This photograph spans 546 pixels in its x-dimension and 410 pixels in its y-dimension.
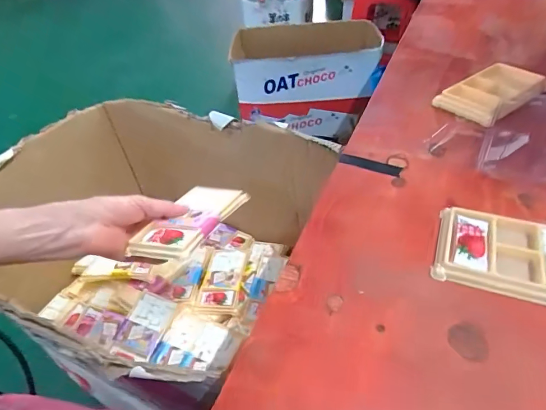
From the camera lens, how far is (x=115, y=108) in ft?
2.440

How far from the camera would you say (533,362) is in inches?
9.30

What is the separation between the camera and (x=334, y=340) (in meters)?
0.262

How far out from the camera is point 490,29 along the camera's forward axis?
2.195ft

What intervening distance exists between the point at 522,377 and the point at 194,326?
0.495m

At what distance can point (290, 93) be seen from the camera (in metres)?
1.452

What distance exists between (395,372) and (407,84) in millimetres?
432

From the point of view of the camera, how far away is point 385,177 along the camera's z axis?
389mm

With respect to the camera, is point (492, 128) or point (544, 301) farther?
point (492, 128)

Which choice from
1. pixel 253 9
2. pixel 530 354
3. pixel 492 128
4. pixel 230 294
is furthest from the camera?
pixel 253 9

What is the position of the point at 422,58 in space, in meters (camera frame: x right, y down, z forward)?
(0.241, -0.235, 0.598)

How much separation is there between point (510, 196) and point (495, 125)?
0.408 ft

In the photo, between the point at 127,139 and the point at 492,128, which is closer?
the point at 492,128

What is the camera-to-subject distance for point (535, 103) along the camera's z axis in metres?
0.462

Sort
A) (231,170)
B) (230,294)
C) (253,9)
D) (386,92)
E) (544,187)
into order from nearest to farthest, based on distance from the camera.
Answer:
(544,187) → (386,92) → (230,294) → (231,170) → (253,9)

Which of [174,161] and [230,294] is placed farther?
[174,161]

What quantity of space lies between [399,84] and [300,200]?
257 millimetres

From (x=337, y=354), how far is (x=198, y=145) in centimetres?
54.8

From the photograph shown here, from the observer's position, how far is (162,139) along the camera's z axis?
0.746 m

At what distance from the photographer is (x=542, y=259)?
28.2 centimetres

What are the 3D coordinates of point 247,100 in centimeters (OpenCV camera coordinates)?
(-10.2, -42.2, 153.0)

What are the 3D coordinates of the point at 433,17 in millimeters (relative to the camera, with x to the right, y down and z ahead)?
(323, -377, 750)

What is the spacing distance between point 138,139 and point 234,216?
0.241 meters
